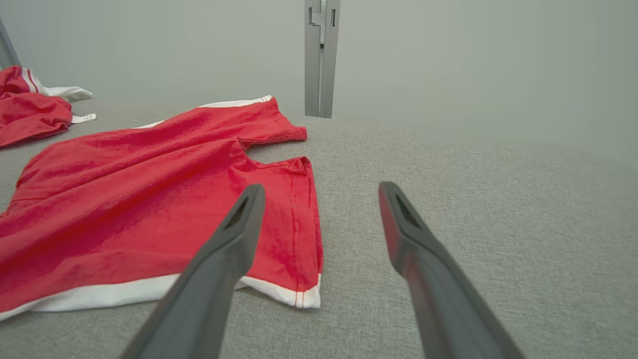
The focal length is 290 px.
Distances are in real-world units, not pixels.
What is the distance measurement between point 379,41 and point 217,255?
683 millimetres

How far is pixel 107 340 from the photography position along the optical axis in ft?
0.575

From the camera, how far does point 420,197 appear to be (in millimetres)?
289

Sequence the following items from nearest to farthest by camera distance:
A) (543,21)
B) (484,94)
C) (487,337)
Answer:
(487,337) → (543,21) → (484,94)

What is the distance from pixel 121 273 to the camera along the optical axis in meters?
0.196

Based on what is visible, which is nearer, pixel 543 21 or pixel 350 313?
pixel 350 313

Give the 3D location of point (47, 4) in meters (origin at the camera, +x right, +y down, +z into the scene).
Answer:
(-0.782, -0.504, 0.743)

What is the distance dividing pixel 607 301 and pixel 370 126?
1.043 feet

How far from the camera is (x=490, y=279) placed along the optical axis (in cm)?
22.0

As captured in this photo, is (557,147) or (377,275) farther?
(557,147)

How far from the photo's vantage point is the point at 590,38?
0.566 m

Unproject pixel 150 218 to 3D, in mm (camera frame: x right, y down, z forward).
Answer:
(-145, 33, 242)

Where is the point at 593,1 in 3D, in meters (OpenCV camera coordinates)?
(0.536, -0.347, 0.531)

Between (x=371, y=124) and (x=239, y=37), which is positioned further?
(x=239, y=37)

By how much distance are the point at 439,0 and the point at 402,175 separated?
48.0 centimetres

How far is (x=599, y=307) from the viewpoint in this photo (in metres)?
0.206

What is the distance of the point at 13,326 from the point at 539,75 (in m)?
0.885

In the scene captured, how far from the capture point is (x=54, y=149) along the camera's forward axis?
0.264 meters

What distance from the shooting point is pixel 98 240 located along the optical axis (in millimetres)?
218

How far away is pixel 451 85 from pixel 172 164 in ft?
2.110

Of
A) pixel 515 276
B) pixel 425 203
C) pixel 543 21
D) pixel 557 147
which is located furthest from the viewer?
pixel 543 21

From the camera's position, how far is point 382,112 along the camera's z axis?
2.436 feet

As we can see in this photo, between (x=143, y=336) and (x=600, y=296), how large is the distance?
297 mm
